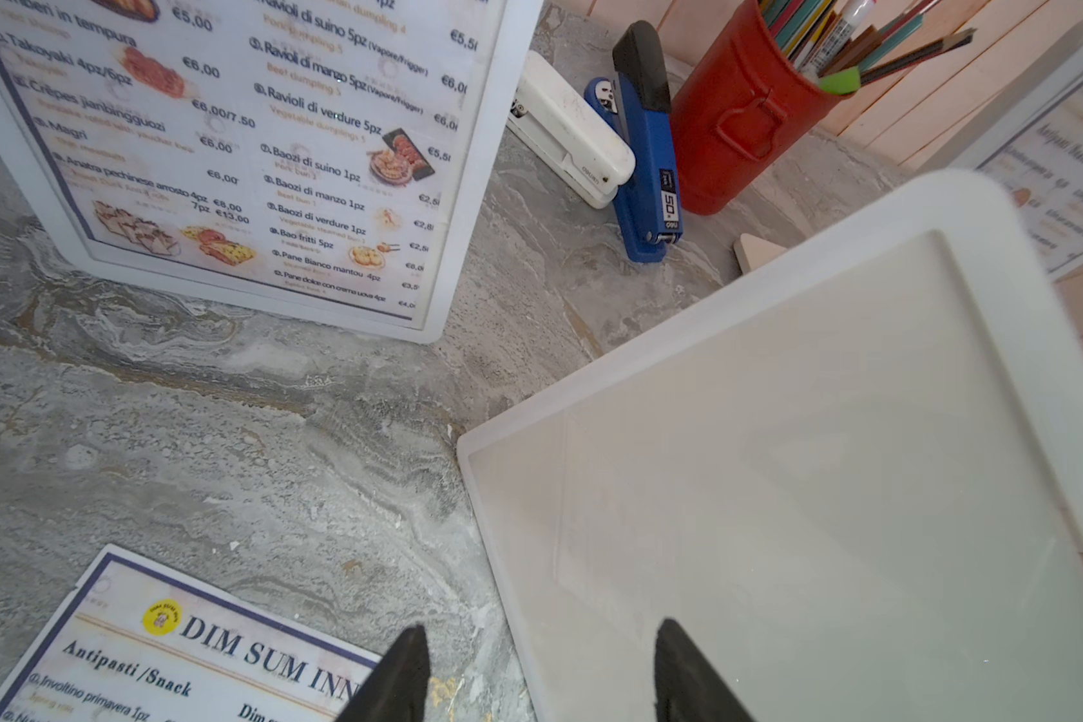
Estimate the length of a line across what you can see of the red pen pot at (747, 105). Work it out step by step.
Physical size: about 8.1 cm
Opposite edges: (692, 73), (772, 161)
Size in the image = sqrt((772 - 692)^2 + (161 - 73)^2) = 119 px
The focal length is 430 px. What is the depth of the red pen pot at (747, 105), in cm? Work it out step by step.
Distance = focal length * physical size / size in the image = 430 * 8.1 / 119 = 29.3 cm
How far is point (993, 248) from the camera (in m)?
0.08
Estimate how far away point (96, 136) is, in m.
0.15
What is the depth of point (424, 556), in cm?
22.5
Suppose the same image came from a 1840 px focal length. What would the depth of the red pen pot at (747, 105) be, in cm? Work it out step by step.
Distance = focal length * physical size / size in the image = 1840 * 8.1 / 119 = 125.2 cm
